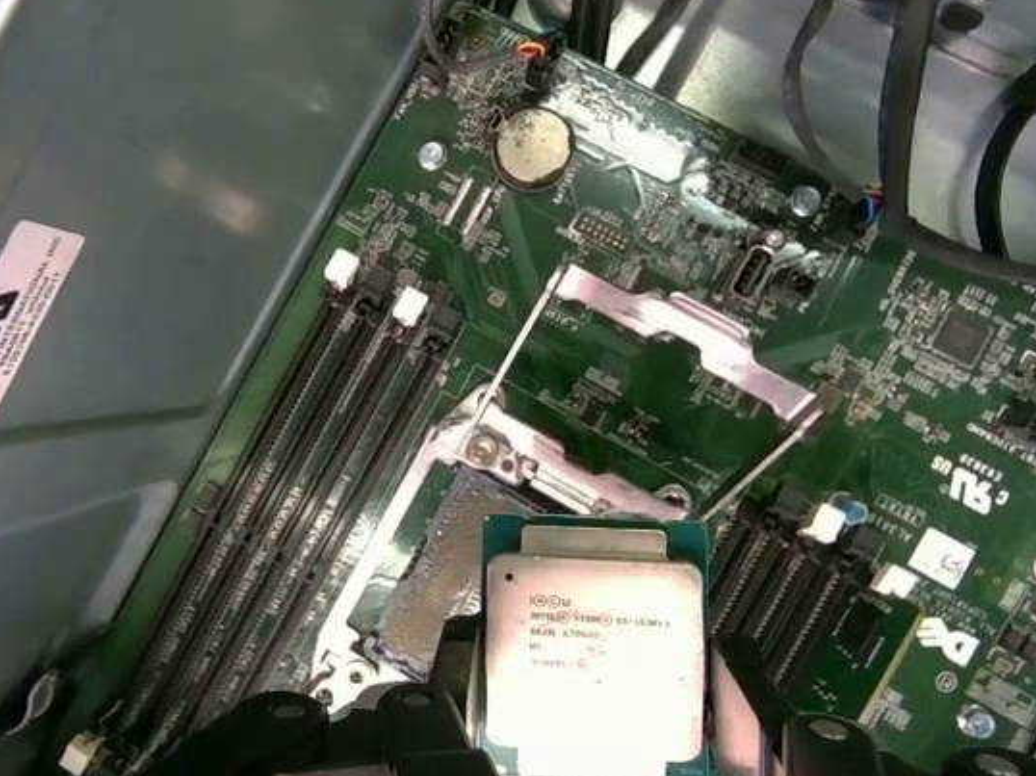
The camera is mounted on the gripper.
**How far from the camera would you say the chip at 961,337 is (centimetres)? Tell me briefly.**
From the lens, the chip at 961,337 is about 19.8 centimeters away.

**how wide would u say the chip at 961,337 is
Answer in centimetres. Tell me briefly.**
For the chip at 961,337, the width is 1.2 centimeters.

